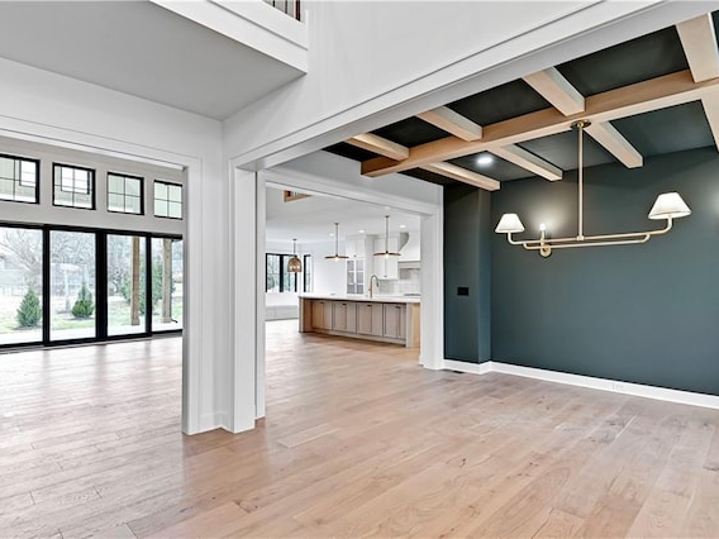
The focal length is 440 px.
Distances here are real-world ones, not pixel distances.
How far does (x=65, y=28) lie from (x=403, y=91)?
1977 millimetres

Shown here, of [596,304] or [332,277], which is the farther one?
[332,277]

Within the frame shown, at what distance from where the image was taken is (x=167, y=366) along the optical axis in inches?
254

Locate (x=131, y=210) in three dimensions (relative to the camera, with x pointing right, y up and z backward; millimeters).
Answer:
(-4691, 1209, -9054)

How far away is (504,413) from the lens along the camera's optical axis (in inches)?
165

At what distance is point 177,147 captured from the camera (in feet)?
12.1

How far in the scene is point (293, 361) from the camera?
6.89 meters

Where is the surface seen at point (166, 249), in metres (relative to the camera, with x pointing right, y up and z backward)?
(-4.18, 0.42, -9.54)

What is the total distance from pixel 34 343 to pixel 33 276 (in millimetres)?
1224

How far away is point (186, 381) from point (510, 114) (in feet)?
11.7

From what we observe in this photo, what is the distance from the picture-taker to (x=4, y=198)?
7.61 meters

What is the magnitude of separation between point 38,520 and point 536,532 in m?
2.66

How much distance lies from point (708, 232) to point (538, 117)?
2412mm

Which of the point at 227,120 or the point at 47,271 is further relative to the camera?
the point at 47,271

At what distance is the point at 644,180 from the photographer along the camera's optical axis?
481 centimetres

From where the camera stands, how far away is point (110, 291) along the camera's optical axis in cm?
875

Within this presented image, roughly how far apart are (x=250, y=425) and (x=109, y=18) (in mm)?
3088

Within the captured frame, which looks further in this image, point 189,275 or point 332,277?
point 332,277

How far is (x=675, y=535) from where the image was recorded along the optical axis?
2.19 meters

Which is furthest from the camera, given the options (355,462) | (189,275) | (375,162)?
(375,162)

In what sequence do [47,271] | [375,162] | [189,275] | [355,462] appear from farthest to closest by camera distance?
[47,271] → [375,162] → [189,275] → [355,462]

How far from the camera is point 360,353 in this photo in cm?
754

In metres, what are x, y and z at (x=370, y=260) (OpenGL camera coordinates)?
(0.32, 0.27, -12.55)
